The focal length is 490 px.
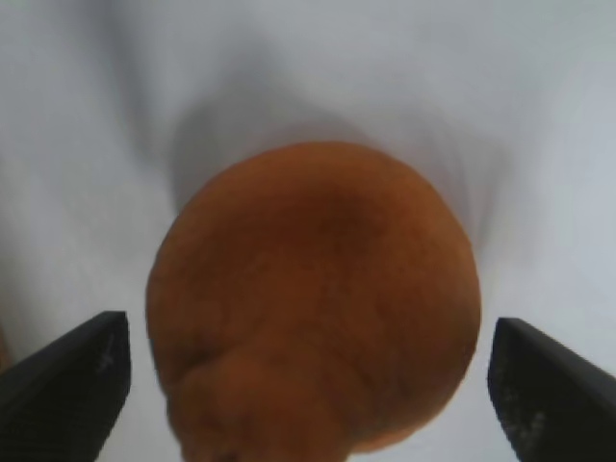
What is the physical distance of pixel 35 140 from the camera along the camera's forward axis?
0.160 meters

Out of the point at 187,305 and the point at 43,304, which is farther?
the point at 43,304

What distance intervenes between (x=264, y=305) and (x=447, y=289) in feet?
0.134

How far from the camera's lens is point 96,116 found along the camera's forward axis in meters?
0.153

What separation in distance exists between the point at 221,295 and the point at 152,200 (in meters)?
0.070

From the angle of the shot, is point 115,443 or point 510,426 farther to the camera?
point 115,443

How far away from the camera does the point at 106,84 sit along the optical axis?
0.150m

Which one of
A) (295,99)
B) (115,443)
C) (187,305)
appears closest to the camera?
(187,305)

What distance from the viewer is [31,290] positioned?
0.179 meters

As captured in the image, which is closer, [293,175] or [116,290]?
[293,175]

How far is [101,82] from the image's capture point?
15.0cm

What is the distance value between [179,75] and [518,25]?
0.093m

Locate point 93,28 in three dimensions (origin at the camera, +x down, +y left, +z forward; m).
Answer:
(-0.056, 0.063, 0.146)

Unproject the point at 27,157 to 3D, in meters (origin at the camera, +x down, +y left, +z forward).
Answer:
(-0.020, 0.092, 0.162)

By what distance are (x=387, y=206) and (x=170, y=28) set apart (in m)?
0.081

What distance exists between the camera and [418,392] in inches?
3.84

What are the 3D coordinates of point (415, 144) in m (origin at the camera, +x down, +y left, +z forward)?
(-0.021, -0.029, 0.138)

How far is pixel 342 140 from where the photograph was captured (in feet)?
0.462

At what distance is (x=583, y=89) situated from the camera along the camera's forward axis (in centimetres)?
12.6

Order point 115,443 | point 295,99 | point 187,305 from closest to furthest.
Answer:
1. point 187,305
2. point 295,99
3. point 115,443

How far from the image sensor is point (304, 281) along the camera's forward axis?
0.099 meters

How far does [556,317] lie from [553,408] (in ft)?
0.188

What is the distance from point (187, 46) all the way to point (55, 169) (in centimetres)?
6.1
